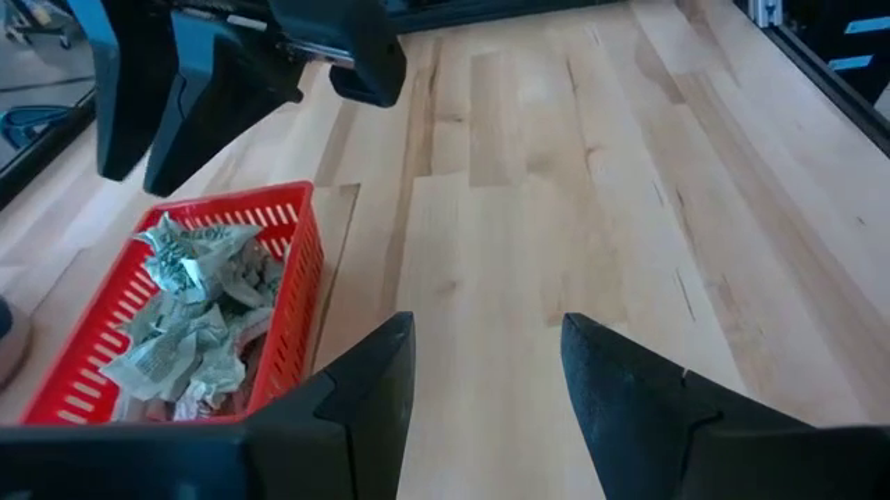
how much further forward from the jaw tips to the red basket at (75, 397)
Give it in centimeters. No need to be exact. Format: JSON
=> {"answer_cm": 8}
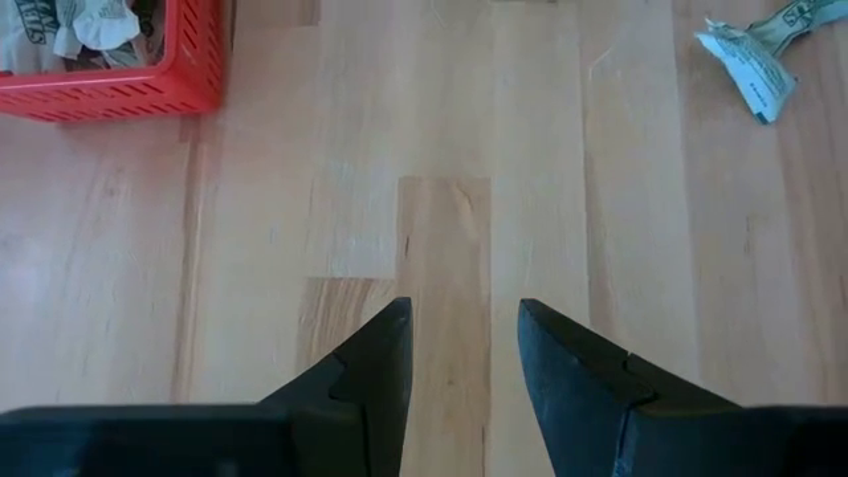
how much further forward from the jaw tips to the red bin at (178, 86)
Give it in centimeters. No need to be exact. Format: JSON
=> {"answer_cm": 9}
